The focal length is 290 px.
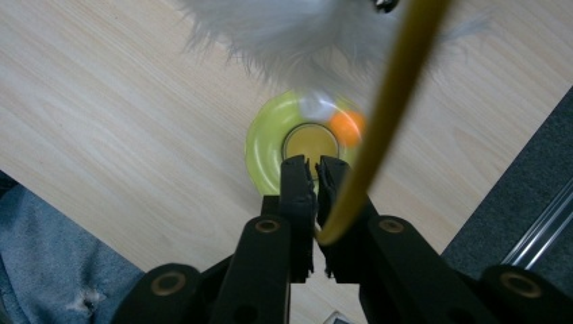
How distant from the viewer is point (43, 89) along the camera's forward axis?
23.6cm

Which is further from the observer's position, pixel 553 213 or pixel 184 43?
pixel 553 213

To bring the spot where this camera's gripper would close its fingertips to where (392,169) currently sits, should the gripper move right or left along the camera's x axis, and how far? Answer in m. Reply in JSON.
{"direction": "right", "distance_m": 0.081}

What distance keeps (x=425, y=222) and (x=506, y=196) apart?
2.826ft

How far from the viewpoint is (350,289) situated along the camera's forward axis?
250 millimetres

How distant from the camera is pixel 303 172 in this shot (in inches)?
4.27

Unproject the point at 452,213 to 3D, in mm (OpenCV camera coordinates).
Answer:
(142, 45, 249)

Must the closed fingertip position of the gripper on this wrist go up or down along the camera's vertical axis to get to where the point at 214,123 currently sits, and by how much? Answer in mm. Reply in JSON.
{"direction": "up", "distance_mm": 38}

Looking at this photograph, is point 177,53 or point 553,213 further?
point 553,213

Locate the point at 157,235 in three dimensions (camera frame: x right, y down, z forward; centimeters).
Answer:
(-10.7, 6.2, 24.4)

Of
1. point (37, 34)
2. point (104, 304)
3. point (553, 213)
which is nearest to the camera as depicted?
point (37, 34)

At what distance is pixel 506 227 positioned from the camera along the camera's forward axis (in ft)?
2.978

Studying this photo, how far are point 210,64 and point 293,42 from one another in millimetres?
70

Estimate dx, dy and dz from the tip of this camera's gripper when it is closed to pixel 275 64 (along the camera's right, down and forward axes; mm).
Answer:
(-18, -86, 127)

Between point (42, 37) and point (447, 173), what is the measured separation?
35.0cm

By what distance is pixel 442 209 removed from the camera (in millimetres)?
249

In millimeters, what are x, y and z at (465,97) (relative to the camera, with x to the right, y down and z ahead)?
(151, -54, 245)

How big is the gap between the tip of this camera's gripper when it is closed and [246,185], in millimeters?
138

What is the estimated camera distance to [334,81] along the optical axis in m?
0.242

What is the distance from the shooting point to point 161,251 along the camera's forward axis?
0.804ft

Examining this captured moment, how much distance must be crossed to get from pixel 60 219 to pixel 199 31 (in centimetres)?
20.8

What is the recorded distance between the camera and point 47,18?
0.766ft

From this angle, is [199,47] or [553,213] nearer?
[199,47]

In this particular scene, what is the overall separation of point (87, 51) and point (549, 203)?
1.203 m

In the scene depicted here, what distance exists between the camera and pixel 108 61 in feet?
0.775

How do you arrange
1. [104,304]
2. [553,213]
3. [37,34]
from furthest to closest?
[553,213], [104,304], [37,34]
